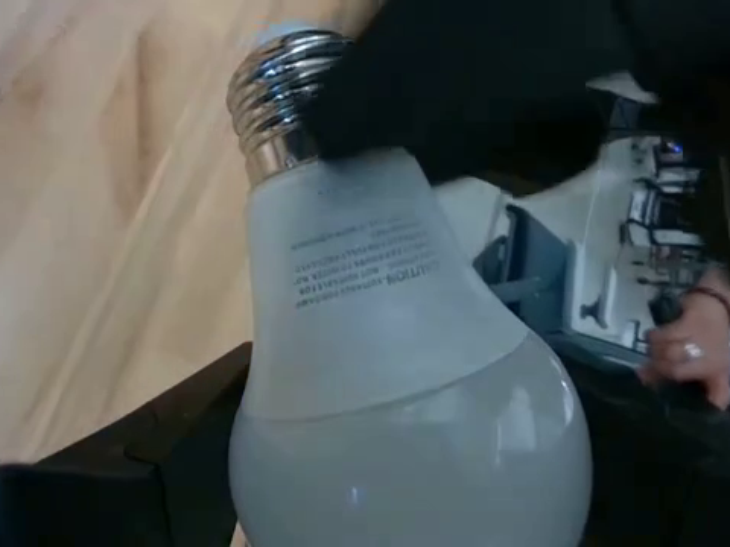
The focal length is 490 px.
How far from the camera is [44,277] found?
26.4cm

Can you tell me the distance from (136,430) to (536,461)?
5.3 cm

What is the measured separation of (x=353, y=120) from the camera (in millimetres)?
71

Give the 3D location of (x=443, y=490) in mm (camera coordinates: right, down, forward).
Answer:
(10, 27, 62)

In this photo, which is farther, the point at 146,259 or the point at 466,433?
the point at 146,259

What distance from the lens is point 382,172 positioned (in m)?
0.073

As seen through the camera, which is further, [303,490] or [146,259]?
[146,259]

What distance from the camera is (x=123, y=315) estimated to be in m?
0.303

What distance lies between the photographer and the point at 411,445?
6.3 cm

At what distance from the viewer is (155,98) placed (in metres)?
0.305

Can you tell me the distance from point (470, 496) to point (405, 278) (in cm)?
2.9

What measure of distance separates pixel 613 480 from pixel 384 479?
37 mm

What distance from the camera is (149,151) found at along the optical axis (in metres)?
0.306

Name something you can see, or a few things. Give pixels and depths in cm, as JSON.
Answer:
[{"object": "lightbulb", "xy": [388, 306], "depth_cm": 6.8}]

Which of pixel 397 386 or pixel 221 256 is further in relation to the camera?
pixel 221 256

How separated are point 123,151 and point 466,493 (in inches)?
11.73

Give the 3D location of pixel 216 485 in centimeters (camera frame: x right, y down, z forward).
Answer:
(-2.4, 3.4, 7.7)

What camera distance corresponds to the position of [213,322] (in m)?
0.358
